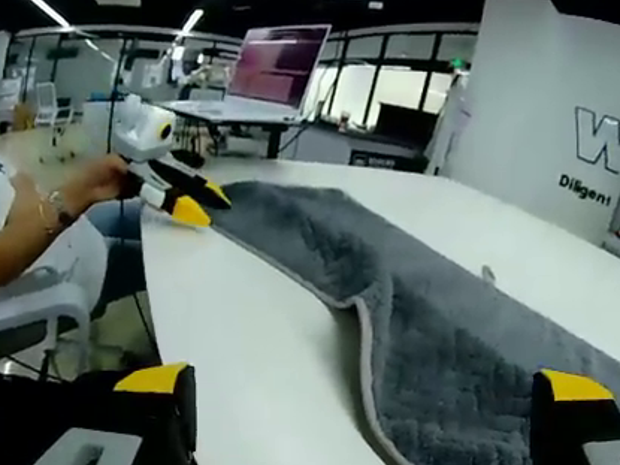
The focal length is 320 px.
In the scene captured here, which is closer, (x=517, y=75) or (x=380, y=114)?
(x=517, y=75)

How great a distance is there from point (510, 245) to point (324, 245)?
1.332 ft

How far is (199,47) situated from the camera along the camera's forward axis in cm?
492.4

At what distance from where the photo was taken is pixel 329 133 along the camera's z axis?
8.340 ft

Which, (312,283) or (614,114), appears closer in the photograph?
(312,283)

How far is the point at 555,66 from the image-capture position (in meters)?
1.865

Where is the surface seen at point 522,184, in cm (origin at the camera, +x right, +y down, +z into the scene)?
(184.5, -42.6, 231.0)

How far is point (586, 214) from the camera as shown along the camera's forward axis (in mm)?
1856

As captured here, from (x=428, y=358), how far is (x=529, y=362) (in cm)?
10.3

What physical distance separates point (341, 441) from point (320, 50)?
0.747 meters

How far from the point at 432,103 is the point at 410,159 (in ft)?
5.038

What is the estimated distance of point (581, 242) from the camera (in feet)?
2.342

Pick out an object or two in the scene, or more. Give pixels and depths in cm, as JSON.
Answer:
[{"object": "open laptop", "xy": [274, 65], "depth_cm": 75.2}]

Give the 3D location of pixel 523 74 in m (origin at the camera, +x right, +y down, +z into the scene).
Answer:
(1.858, -1.448, 2.100)

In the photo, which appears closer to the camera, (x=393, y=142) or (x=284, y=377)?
(x=284, y=377)

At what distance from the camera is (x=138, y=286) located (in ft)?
2.621

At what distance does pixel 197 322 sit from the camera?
0.739 feet

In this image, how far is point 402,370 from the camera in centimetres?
20.1
